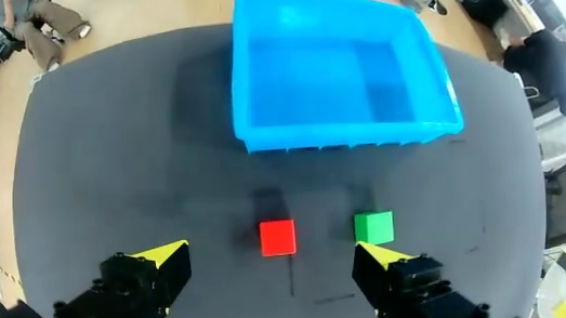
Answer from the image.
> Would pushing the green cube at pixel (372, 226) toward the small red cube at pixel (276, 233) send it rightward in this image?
No
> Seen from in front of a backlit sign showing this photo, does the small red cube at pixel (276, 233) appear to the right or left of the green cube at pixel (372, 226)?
Left
